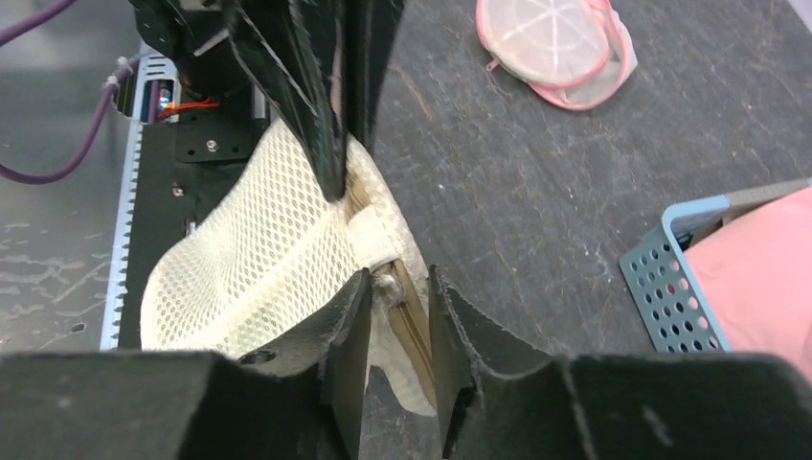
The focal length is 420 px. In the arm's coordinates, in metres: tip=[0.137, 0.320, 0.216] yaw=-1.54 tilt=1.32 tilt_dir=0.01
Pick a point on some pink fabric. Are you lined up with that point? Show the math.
Pink fabric: pixel (751, 261)
Going straight down, the gripper lands at: (399, 277)
Gap right in the picture: about 0.283 m
Gap up in the picture: about 0.065 m
Picture right, in the arm's axes = (cos(yaw), sin(yaw)) = (cos(-1.54), sin(-1.54)) = (0.031, -1.000)
Picture up, in the arm's axes = (-sin(yaw), cos(yaw)) = (1.000, 0.031)
Move = gap right * picture right + gap up * picture up = 0.283 * (0.031, -1.000) + 0.065 * (1.000, 0.031) = (0.074, -0.281) m
Goal = tip + move = (0.137, 0.320) + (0.074, -0.281) = (0.211, 0.039) m
Distance to move = sqrt(0.074^2 + (-0.281)^2) = 0.291 m
Lined up (within 0.02 m)? 0.291 >= 0.02, so no
